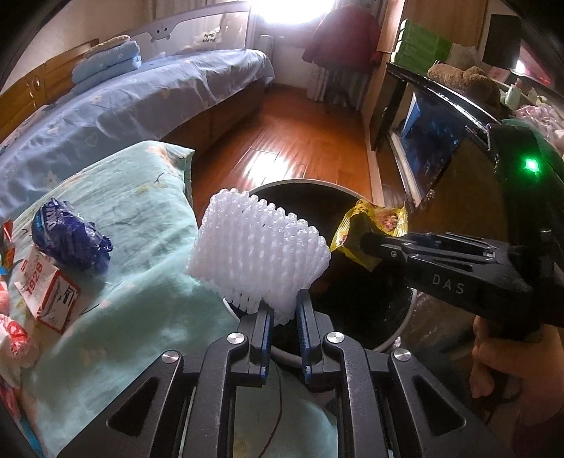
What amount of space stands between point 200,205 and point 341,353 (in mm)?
823

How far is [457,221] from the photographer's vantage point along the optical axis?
0.35m

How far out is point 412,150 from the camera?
0.66 metres

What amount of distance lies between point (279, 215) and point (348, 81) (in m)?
2.19

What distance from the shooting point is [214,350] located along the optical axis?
6.5 cm

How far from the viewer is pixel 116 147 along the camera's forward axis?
0.36m

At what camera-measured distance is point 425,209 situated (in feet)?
1.64

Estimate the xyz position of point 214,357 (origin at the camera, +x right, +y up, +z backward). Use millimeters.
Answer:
(-23, -38, -62)

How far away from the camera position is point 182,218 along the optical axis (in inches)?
5.62

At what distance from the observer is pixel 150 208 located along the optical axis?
0.14 m

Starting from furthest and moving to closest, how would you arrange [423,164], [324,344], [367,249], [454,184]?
[423,164], [454,184], [367,249], [324,344]

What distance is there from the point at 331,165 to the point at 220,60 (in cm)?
78.3

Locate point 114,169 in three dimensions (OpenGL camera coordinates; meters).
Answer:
(-0.185, 0.078, -0.170)

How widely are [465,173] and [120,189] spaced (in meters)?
0.59

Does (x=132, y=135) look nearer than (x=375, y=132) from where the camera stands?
Yes

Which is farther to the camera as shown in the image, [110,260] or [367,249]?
[367,249]

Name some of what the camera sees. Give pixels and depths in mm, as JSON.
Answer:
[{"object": "bed", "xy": [140, 246], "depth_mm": 125}]

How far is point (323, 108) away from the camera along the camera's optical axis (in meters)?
1.66
